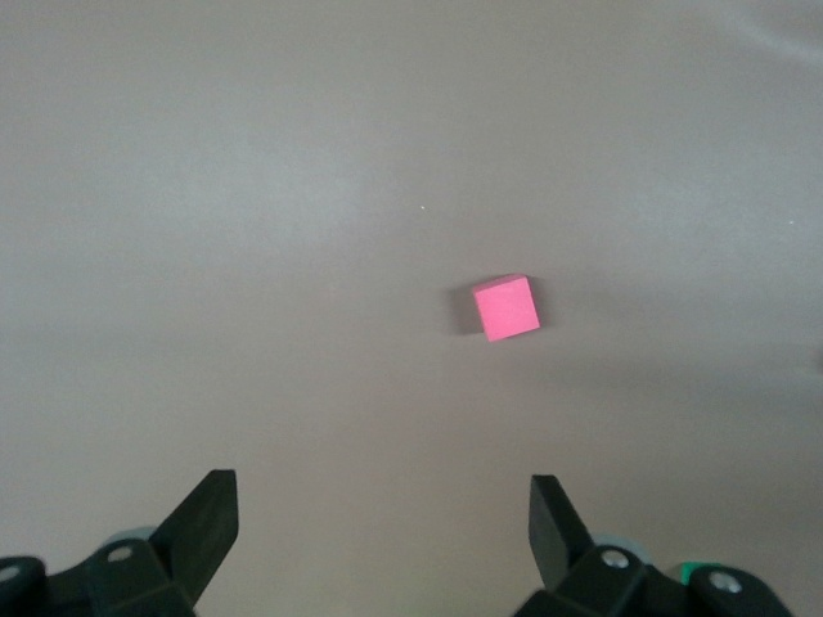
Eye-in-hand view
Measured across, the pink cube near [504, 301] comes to 6.0 centimetres.
